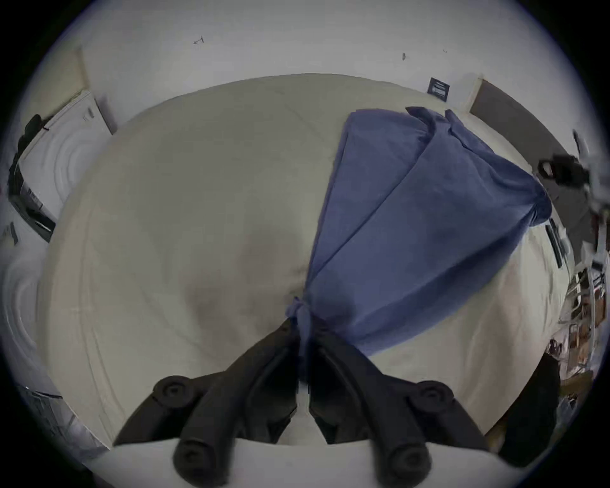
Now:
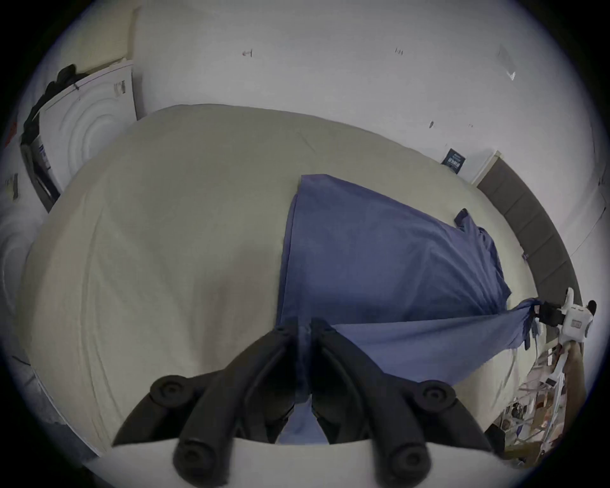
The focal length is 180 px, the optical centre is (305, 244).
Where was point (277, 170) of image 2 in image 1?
[249, 113]
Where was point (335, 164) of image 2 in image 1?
[308, 98]
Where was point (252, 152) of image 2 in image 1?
[223, 110]
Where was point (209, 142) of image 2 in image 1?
[181, 118]
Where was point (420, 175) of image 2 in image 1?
[404, 99]
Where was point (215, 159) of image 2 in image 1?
[188, 125]
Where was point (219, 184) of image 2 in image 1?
[194, 138]
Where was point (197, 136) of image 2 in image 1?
[169, 119]
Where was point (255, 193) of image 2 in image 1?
[228, 132]
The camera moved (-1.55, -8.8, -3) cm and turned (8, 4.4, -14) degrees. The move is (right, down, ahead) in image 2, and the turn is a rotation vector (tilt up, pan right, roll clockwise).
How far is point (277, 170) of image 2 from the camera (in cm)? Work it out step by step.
Same point in image 1: (249, 113)
Lens distortion: too large to triangulate
Depth ~ 33.8 cm
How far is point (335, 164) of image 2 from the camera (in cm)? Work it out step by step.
Same point in image 1: (308, 98)
Lens distortion: too large to triangulate
Depth ~ 40.8 cm
